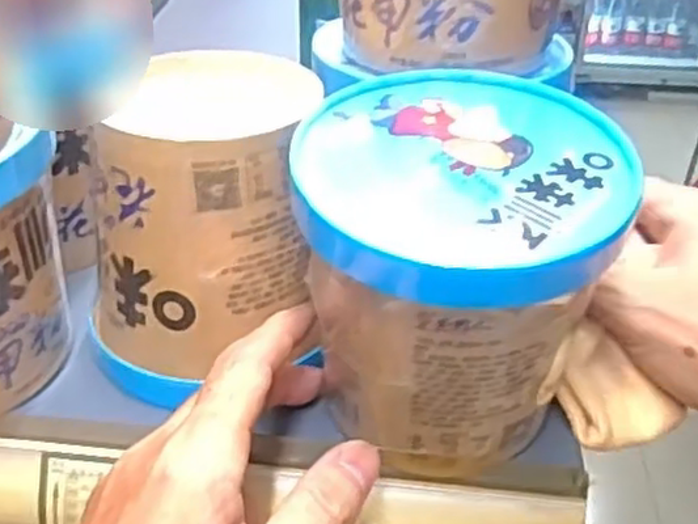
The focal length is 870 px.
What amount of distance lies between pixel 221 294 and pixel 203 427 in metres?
0.08

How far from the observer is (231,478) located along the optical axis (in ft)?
0.85

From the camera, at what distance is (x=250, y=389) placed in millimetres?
281

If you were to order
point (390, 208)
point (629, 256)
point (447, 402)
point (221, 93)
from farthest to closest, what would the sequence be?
point (629, 256) > point (221, 93) > point (447, 402) > point (390, 208)

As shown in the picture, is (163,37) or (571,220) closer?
(571,220)

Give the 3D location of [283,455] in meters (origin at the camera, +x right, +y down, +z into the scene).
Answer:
(-0.026, 0.076, 0.338)

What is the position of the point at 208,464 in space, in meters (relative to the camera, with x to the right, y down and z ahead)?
(-0.042, 0.061, 0.259)

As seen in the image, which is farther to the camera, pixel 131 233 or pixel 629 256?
pixel 629 256

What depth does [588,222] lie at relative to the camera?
0.880 feet

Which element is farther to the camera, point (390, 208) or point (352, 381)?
point (352, 381)

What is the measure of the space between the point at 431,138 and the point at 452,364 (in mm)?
79

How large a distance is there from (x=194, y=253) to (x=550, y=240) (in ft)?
0.44

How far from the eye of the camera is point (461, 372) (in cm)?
28.7

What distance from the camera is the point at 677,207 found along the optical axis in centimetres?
37.3

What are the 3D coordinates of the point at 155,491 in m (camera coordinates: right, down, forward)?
(-0.057, 0.068, 0.254)

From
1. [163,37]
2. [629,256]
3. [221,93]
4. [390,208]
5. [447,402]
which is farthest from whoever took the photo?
[163,37]

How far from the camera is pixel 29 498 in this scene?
33.9cm

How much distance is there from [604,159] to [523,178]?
32 millimetres

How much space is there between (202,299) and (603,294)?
165 mm

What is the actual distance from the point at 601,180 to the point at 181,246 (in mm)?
153

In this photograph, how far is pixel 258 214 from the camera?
1.064 ft

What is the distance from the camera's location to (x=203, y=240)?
32.4cm

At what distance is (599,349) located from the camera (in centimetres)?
37.2
